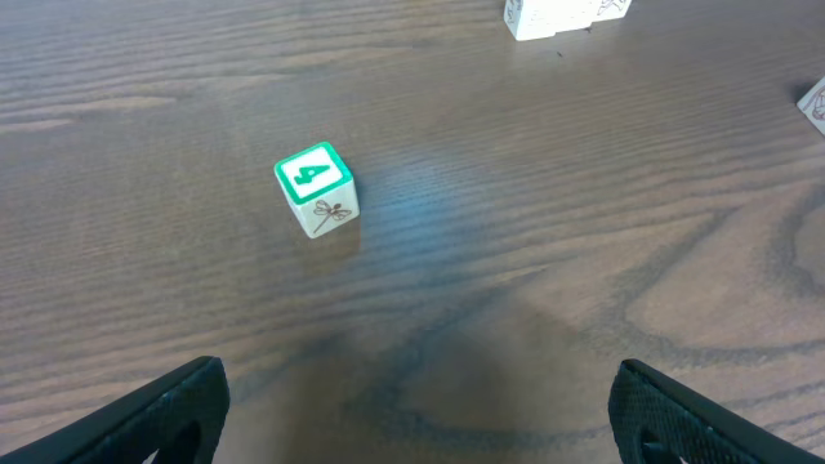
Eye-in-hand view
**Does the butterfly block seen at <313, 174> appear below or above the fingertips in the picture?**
above

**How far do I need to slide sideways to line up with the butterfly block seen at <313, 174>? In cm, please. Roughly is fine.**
5 centimeters left

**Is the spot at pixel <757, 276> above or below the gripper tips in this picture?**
above

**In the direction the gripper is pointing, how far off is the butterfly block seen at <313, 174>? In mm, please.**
119 millimeters

